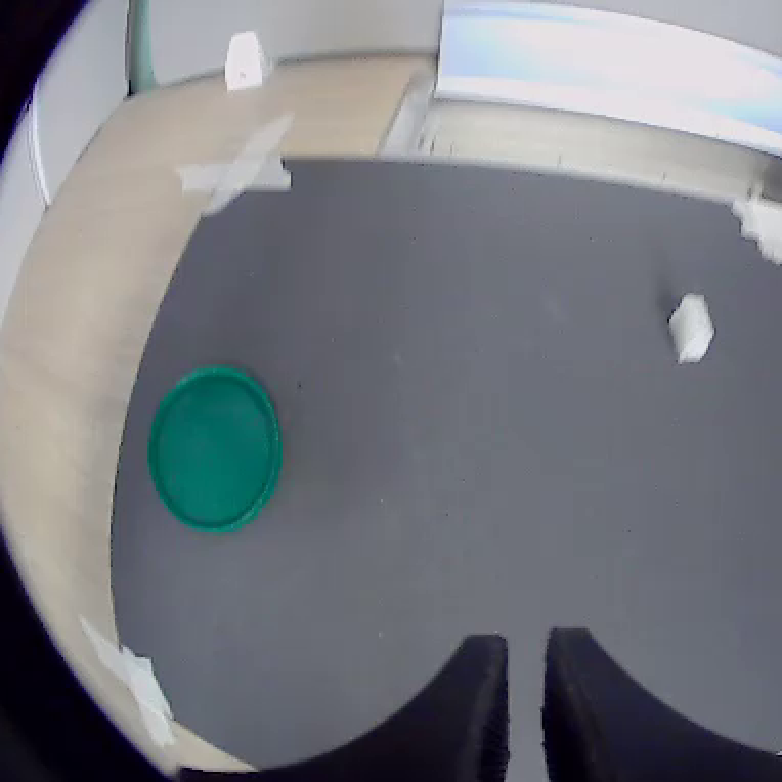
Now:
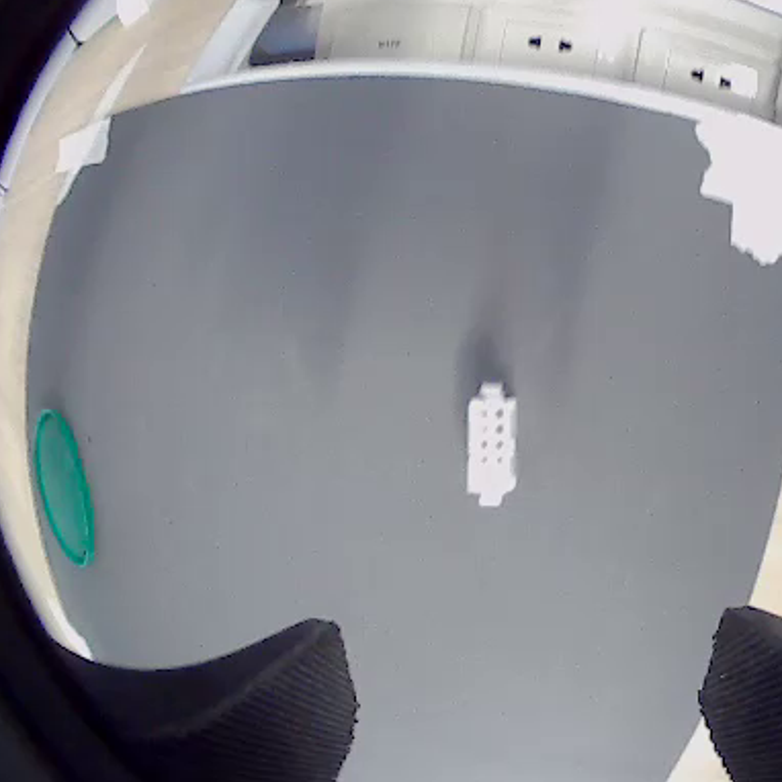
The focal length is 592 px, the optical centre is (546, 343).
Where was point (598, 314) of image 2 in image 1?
[713, 286]
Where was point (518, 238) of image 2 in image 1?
[667, 254]
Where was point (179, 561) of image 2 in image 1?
[430, 476]
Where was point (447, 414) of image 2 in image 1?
[654, 334]
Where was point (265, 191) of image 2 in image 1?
[503, 225]
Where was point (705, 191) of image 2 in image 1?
[743, 235]
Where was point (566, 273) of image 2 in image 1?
[693, 269]
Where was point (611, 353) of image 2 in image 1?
[724, 303]
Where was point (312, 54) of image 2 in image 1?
[429, 178]
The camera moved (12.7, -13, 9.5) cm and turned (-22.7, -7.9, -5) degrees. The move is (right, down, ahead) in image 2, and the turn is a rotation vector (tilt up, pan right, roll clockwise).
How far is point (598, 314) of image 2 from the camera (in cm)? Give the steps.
Same point in image 1: (713, 286)
Lens distortion: too large to triangulate
Depth by eye ≈ 16.9 cm
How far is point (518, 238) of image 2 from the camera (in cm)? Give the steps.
Same point in image 1: (667, 254)
Lens distortion: small
With the camera's turn undone = (667, 254) rotated by (22.7, 7.9, 5) degrees = (803, -9)
Disparity in x = 803 - 518 = 285 px
Pixels from centre = 803 - 546 = 257 px
Depth = (focal length × move right - pixels from centre × move ahead) / disparity = (592 × 12.7 - 257 × 9.5) / 285 = (7518.4 - 2441.5) / 285 = 5076.9 / 285 = 17.8 cm
